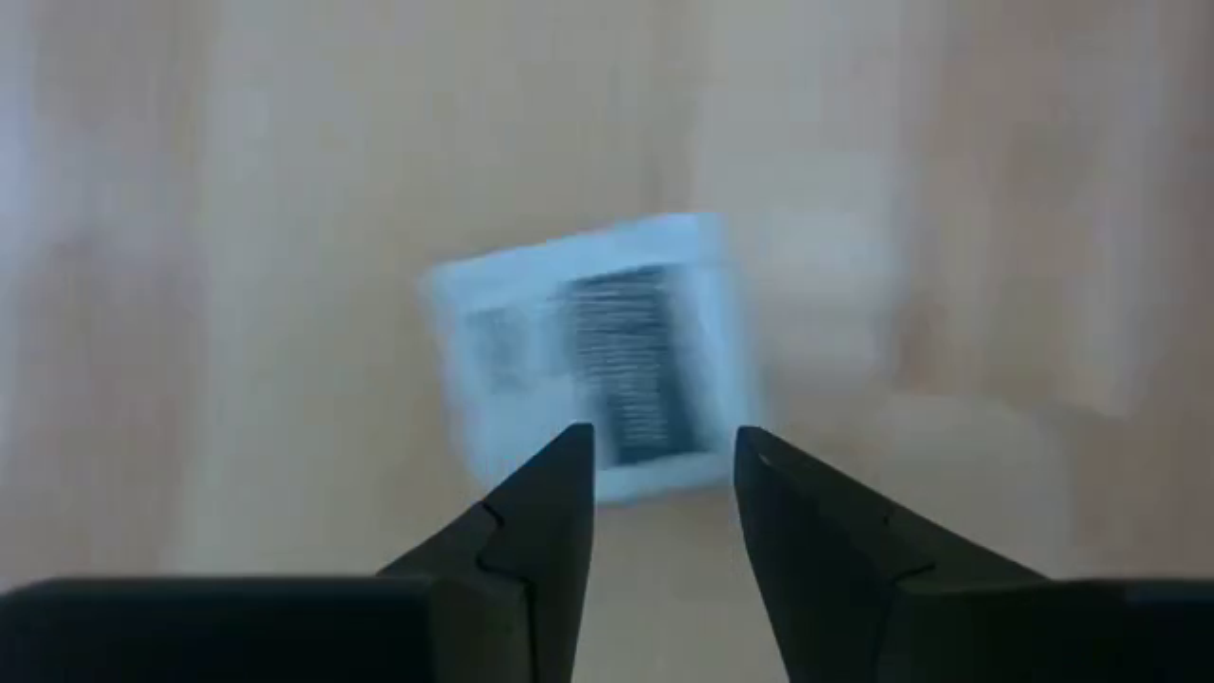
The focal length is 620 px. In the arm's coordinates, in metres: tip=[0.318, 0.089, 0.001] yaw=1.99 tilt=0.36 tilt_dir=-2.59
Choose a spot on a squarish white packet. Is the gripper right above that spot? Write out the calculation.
Squarish white packet: pixel (592, 355)
Going straight down, the gripper lands at: (668, 443)
Gap right in the image ≈ -0.015 m
Gap up in the image ≈ 0.016 m
Image right, in the arm's axes = (cos(yaw), sin(yaw)) = (cos(1.99), sin(1.99)) = (-0.407, 0.913)
Image up, in the arm's axes = (-sin(yaw), cos(yaw)) = (-0.913, -0.407)
Move = gap right × image right + gap up × image up = -0.015 × (-0.407, 0.913) + 0.016 × (-0.913, -0.407) = (-0.009, -0.020) m
New position = tip + move = (0.318, 0.089) + (-0.009, -0.020) = (0.309, 0.069) m
Distance to move = √((-0.009)² + (-0.020)²) = 0.022 m
Lined up (within 0.02 m)? 0.022 ≥ 0.02, so no
